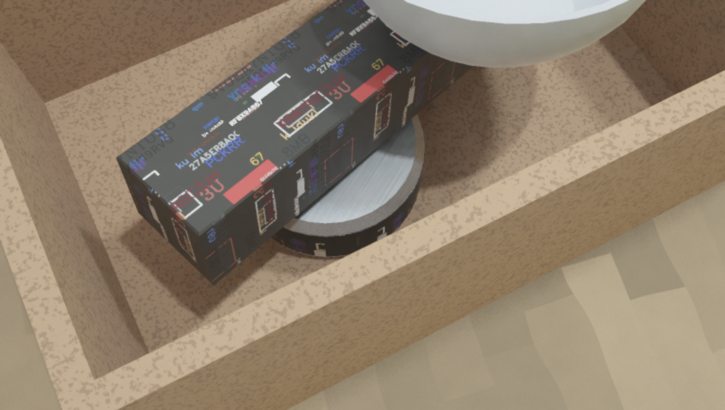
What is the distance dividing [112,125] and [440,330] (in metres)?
0.187

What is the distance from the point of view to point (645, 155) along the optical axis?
26.0cm

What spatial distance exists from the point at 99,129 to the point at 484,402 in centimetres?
22.2

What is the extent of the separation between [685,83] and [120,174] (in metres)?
0.274

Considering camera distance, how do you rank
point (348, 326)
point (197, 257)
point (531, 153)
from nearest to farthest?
1. point (348, 326)
2. point (197, 257)
3. point (531, 153)

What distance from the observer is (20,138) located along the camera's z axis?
11.05 inches

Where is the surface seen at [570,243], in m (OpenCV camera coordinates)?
(0.086, 0.016, 0.324)

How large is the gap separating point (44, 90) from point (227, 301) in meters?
0.140

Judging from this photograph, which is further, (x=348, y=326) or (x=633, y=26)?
(x=633, y=26)

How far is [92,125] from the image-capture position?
38.4cm

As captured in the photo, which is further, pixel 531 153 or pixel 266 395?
pixel 531 153

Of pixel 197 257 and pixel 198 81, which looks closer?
pixel 197 257

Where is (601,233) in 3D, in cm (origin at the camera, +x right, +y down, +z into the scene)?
(10.3, 1.2, 33.9)

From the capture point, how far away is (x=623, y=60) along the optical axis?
1.308ft

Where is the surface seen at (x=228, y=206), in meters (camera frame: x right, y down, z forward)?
(-0.046, 0.000, 0.270)

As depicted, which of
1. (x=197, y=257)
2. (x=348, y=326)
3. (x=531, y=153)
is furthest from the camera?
(x=531, y=153)

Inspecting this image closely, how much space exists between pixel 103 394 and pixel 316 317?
0.063 m

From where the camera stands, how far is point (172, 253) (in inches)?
14.10

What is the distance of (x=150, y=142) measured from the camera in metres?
0.282

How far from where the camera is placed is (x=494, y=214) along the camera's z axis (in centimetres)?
23.9

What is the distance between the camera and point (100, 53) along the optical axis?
37.9cm

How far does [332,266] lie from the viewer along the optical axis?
232 mm

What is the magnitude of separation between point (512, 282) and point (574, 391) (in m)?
0.054
